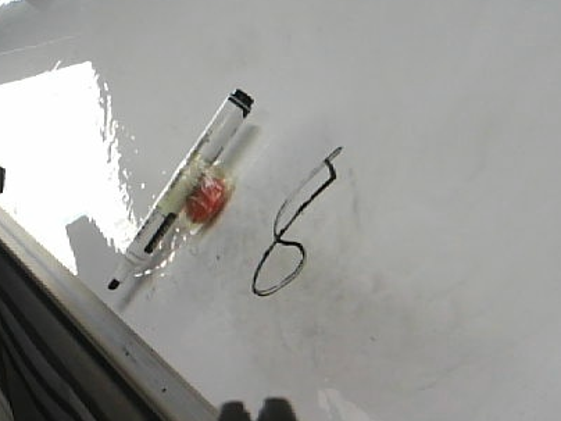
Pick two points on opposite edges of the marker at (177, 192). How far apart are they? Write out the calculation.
Physical size ≈ 14.9 cm
Endpoints: (112, 289), (244, 93)
Size in the image = √((244 - 112)² + (289 - 93)²) = 236 px
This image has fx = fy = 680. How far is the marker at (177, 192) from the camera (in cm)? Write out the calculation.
Distance from the camera = focal length · physical size / size in the image = 680 · 14.9 / 236 = 42.9 cm
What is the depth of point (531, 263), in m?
0.26
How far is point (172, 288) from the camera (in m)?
0.40
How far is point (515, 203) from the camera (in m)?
0.27
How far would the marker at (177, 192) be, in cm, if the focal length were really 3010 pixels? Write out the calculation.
Distance from the camera = focal length · physical size / size in the image = 3010 · 14.9 / 236 = 190.0 cm
